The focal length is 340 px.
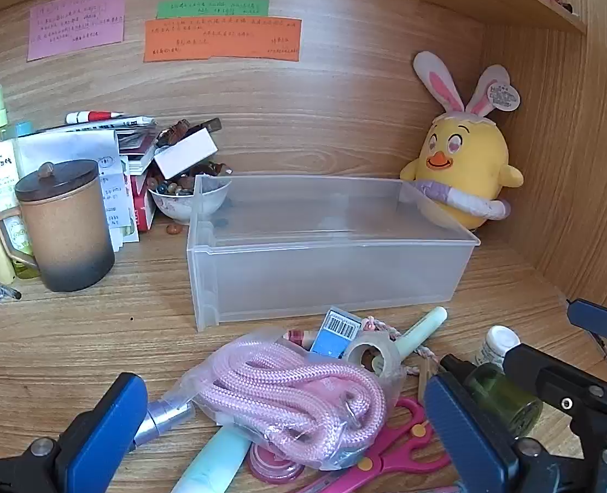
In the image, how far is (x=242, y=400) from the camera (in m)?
0.168

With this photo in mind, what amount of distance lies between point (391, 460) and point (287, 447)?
0.069 metres

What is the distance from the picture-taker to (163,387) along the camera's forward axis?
20.6 centimetres

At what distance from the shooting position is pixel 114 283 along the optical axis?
0.300 metres

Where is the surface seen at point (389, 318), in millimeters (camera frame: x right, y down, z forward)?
(80, 65, 297)

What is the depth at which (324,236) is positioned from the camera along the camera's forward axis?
1.377 feet

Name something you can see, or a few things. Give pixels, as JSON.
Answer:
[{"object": "bagged pink rope", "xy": [292, 397]}]

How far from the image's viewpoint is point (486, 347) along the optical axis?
213 millimetres

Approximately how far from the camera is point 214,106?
0.425 meters

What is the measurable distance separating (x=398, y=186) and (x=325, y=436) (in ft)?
1.114

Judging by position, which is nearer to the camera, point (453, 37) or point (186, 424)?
point (186, 424)

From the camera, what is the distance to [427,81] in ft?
1.498

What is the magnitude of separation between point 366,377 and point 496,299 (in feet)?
0.803

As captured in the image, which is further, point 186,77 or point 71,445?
point 186,77

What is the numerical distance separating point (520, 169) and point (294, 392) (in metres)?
0.472

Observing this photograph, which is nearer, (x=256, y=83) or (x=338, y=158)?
(x=256, y=83)

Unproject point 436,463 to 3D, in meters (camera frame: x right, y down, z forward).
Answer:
(0.085, 0.132, 0.165)

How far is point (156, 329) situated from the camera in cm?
25.5
